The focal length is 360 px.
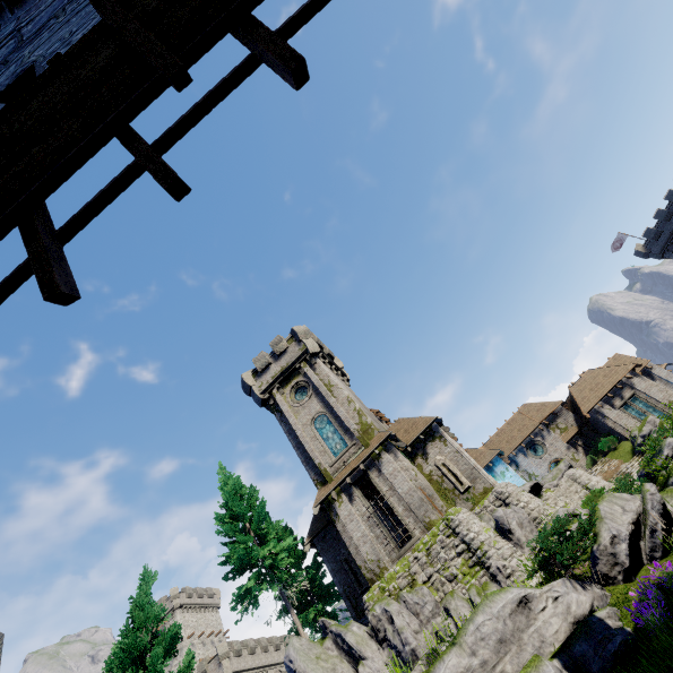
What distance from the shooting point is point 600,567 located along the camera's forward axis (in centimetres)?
1032

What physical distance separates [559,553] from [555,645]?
219 centimetres

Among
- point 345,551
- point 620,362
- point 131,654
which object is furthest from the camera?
point 620,362

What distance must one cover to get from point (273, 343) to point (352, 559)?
18.3 metres

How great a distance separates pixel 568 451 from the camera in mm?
36454

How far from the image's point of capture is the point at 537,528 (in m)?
19.2

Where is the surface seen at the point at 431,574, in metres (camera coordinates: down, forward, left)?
(12.06, 18.43, -4.81)

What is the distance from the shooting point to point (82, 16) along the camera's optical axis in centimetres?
417

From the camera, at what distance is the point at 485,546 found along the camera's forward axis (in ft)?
56.9

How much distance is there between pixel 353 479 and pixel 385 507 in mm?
2883

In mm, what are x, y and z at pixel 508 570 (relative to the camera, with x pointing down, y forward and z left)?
(10486, 16228, -7686)

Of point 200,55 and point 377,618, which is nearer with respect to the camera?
point 200,55

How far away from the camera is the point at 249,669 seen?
4943 cm

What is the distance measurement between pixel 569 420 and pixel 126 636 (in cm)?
4045

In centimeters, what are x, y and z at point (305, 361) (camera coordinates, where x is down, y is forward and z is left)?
(218, 3162, 269)

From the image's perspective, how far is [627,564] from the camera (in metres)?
9.80

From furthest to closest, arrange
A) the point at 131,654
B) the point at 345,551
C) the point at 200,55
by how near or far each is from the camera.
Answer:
1. the point at 345,551
2. the point at 131,654
3. the point at 200,55

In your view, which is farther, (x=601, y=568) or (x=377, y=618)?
(x=377, y=618)

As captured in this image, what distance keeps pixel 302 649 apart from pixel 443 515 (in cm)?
972

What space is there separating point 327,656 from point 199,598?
62677 millimetres

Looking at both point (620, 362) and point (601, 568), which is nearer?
point (601, 568)

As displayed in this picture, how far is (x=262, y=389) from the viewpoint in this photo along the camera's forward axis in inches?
1242

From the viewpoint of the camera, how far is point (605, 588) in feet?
33.0
